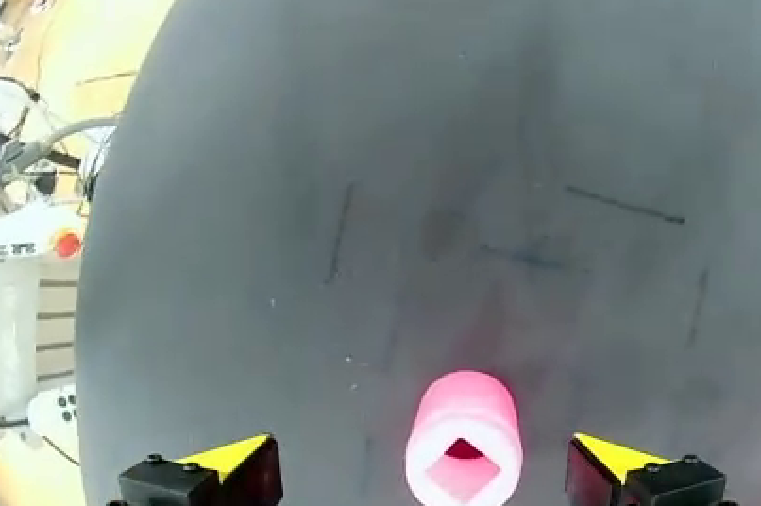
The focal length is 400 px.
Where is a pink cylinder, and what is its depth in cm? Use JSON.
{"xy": [482, 418], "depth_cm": 11.3}
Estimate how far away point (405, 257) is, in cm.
15.7
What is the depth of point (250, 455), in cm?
8.7
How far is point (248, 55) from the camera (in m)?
0.16
